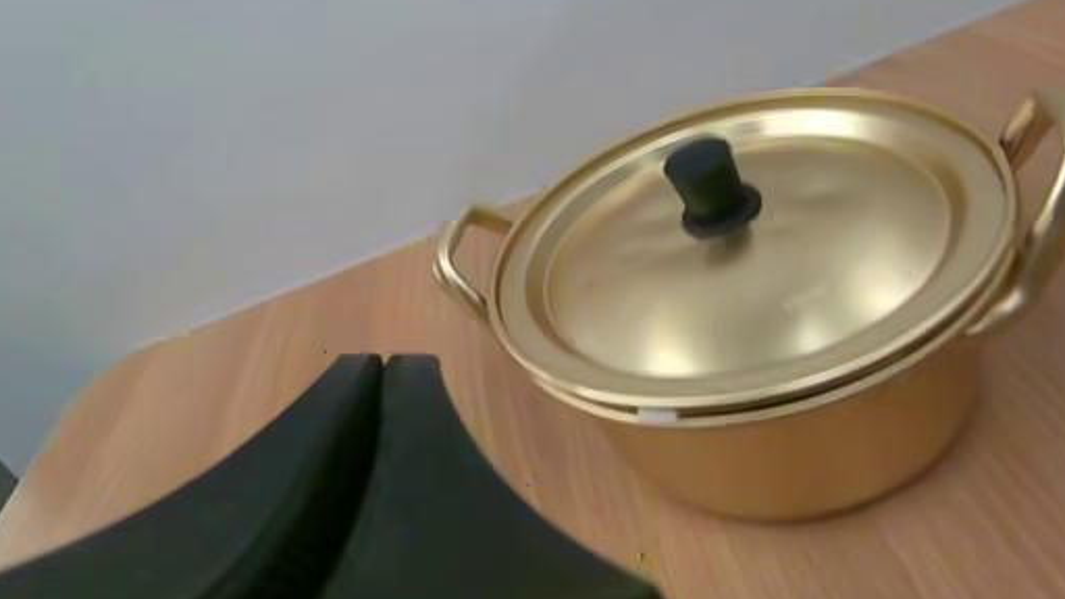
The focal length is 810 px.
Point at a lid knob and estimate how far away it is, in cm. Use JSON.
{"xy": [702, 175], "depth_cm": 25.3}
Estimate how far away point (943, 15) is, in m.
0.466
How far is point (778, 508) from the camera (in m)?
0.248
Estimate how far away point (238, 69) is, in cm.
47.0
